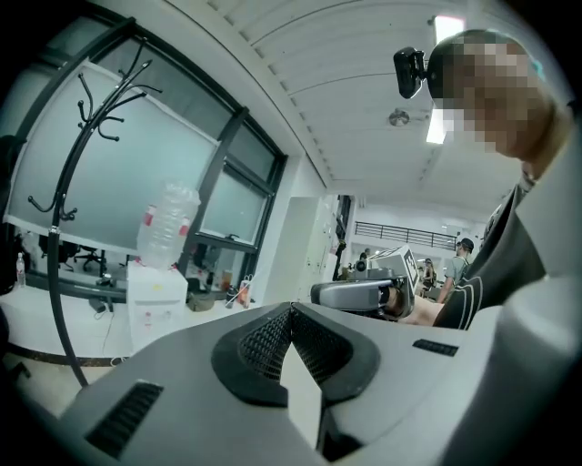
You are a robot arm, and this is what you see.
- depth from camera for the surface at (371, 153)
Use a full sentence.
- The camera is separated from the surface at (371, 153) by 1.660 m.
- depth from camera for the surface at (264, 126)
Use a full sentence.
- The camera is separated from the surface at (264, 126) by 1.520 m.
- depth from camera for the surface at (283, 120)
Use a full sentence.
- The camera is separated from the surface at (283, 120) by 1.415 m.
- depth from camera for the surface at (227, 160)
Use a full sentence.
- The camera is separated from the surface at (227, 160) by 1.268 m.
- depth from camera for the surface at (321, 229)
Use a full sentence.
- The camera is separated from the surface at (321, 229) by 1.748 m.
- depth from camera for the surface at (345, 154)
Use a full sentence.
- The camera is separated from the surface at (345, 154) by 1.897 m.
